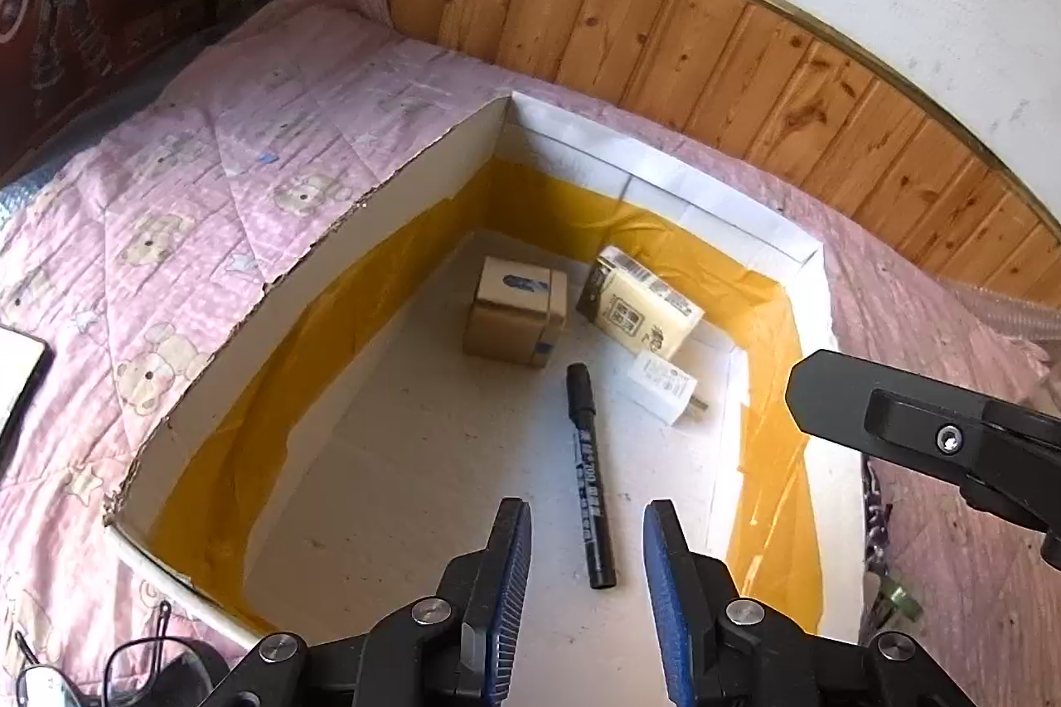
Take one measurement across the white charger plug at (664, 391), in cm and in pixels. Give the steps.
True span ≈ 3.4 cm
Edges: (651, 412), (680, 368)
Span in the image = √((680 − 651)² + (412 − 368)²) = 53 px
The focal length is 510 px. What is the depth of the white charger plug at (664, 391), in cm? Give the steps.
Depth = focal length × true span ÷ span in the image = 510 × 3.4 ÷ 53 = 32.7 cm
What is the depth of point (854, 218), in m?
0.632
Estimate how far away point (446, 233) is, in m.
0.298
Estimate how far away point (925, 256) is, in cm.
63.8
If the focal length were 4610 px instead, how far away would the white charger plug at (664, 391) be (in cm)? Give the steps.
Depth = focal length × true span ÷ span in the image = 4610 × 3.4 ÷ 53 = 295.7 cm
